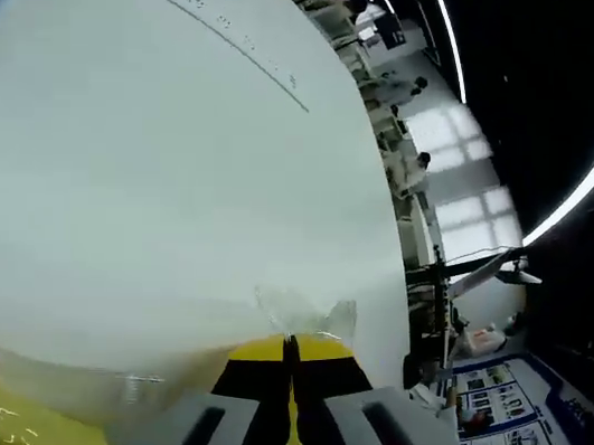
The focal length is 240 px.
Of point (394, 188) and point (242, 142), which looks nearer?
point (242, 142)

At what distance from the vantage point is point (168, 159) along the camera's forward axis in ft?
0.38

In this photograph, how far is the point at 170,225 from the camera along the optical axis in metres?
0.11

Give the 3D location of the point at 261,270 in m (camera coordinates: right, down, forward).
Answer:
(-0.024, 0.032, 0.158)

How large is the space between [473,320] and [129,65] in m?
4.64

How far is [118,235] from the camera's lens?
0.08 metres

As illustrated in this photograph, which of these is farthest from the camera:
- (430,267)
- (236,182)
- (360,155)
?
(430,267)

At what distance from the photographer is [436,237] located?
12.592ft

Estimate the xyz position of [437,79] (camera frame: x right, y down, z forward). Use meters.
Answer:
(3.467, -3.478, 4.248)

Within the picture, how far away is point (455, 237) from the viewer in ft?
11.95

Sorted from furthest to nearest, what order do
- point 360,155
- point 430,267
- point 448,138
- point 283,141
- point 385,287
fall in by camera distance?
point 448,138 > point 430,267 > point 360,155 > point 385,287 > point 283,141

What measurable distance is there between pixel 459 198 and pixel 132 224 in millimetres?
4832

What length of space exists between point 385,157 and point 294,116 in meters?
3.55

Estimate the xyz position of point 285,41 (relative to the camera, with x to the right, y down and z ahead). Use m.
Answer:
(-0.017, -0.313, 0.323)

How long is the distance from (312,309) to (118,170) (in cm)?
17.6

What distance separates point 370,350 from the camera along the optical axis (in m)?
0.28

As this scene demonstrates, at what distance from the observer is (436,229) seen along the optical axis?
12.673 ft

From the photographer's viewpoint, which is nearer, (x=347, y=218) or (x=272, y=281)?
(x=272, y=281)

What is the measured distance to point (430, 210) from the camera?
388.7cm

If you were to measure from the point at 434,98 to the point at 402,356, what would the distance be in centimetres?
576.2

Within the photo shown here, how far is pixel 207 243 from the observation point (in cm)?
12.7

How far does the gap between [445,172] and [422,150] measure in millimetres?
688

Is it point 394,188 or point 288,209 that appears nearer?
point 288,209
